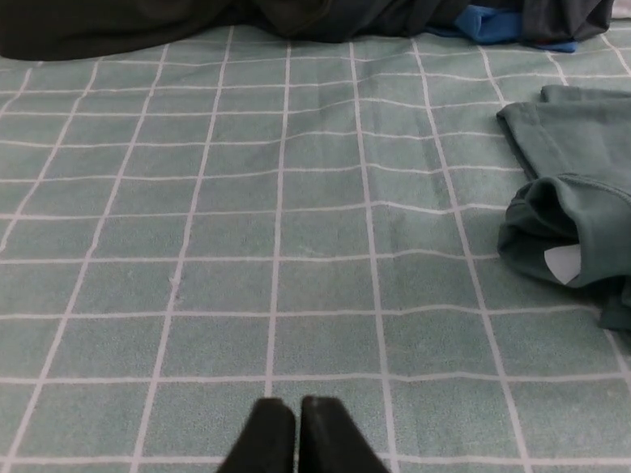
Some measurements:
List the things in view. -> A green checked cloth, a grey-green garment with a white tag, dark and blue fabrics, and black gripper tips.
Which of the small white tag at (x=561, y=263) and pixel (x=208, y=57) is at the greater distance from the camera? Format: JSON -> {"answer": "pixel (x=208, y=57)"}
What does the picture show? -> A robot gripper's view of a green checked cloth with a crumpled garment on the right and more dark fabric at the far edge.
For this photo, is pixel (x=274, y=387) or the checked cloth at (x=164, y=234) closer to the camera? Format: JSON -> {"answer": "pixel (x=274, y=387)"}
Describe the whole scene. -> A green cloth with a white grid pattern covers a flat surface. A crumpled dark grey-green garment with a white tag lies on the right, and dark and blue fabrics are bunched along the far edge. The dark tips of a gripper show at the bottom.
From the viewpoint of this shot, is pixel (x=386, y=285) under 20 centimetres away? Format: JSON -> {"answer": false}
